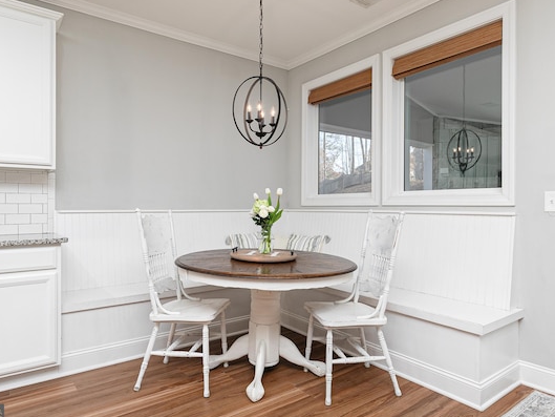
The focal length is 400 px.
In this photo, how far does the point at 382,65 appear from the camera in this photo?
11.3 ft

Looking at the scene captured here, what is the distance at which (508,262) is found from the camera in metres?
2.58

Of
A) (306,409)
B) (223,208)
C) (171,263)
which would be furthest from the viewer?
(223,208)

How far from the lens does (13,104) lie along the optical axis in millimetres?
2574

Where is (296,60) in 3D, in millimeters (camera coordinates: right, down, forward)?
(205, -1619, 4313)

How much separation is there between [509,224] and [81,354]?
118 inches

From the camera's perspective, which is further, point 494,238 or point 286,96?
point 286,96

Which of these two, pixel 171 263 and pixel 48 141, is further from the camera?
pixel 171 263

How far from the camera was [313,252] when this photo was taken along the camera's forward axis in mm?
3011

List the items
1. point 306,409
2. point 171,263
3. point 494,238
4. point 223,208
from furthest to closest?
point 223,208, point 171,263, point 494,238, point 306,409

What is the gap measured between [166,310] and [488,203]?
88.9 inches

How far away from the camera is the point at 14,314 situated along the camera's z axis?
2.41 meters

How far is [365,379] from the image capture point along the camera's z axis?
103 inches

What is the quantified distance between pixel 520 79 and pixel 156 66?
2.88m

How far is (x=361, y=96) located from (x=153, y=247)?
242 cm

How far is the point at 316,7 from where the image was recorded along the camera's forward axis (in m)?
3.23

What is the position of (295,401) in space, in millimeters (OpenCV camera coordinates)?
(102, 1115, 2311)

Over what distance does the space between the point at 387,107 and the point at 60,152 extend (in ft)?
8.85

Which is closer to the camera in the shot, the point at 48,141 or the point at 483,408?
the point at 483,408

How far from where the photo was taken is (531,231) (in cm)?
252

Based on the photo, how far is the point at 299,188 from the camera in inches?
172

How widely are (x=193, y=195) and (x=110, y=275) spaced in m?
1.03

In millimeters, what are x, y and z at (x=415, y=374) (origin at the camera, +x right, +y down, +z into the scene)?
(899, 1076, 2605)
